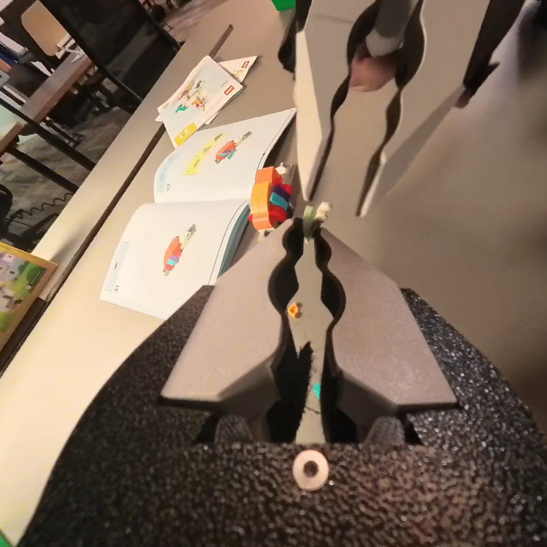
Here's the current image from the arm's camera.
Q: Compute the depth of the open instruction booklet near <181, 231> in camera coordinates.
A: 12.1 in
Q: Give the depth of point <30, 205> relative to the camera.
A: 143.1 in
Q: In this image, which is closer: point <342, 199> or point <543, 142>?
A: Point <543, 142>
Q: Using depth, how far is point <82, 96> from the open instruction booklet near <181, 231>?
A: 87.4 in
Q: Between point <82, 96> and point <186, 64>, which is further from where the shot was taken?
A: Point <82, 96>
Q: Could you estimate how far point <494, 325> is from the camera?
A: 5.5 in
